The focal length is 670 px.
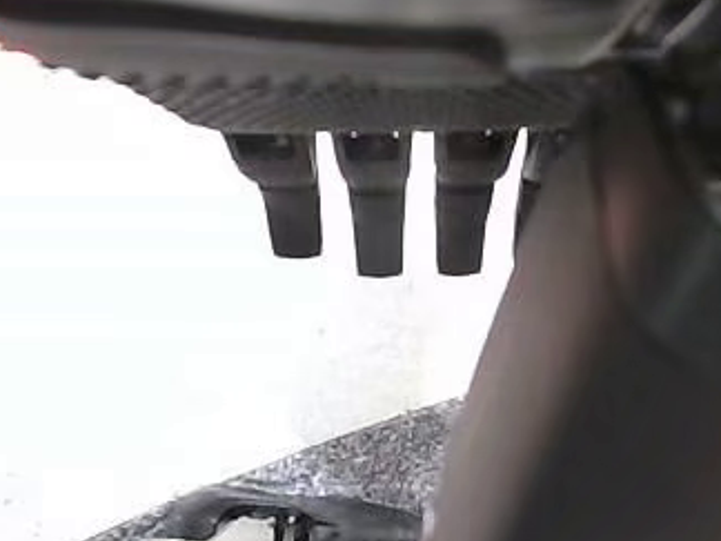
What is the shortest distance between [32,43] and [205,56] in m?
0.015

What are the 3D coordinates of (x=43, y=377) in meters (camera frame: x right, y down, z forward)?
(-0.237, 0.082, 0.529)

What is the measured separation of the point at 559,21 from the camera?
0.052m

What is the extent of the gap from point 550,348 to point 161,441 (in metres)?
0.499

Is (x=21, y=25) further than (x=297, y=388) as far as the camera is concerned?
No

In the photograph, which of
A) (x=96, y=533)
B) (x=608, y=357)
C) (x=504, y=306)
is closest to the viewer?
(x=608, y=357)

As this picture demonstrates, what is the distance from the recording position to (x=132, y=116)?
0.613 metres

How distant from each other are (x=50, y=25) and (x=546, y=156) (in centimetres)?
7.4

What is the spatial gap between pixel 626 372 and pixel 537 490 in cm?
1.6

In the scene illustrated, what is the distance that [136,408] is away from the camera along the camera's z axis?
521 mm

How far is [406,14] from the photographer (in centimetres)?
5.3

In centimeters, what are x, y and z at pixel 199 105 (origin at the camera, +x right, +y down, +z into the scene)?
(-1.8, -1.8, 7.9)

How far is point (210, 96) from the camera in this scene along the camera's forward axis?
0.075 metres

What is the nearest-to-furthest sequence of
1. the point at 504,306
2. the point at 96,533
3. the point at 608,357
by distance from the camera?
the point at 608,357
the point at 504,306
the point at 96,533

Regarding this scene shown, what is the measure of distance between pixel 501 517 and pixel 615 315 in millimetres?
25

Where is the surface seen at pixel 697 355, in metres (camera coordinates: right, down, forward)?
(0.025, 0.006, 0.048)

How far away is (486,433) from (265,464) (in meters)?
0.462

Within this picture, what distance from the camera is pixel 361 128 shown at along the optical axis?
87 millimetres

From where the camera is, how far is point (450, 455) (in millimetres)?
85

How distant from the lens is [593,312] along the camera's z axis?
5.2 centimetres

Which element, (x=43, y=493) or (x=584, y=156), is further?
(x=43, y=493)

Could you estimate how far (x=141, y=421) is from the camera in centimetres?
51.7
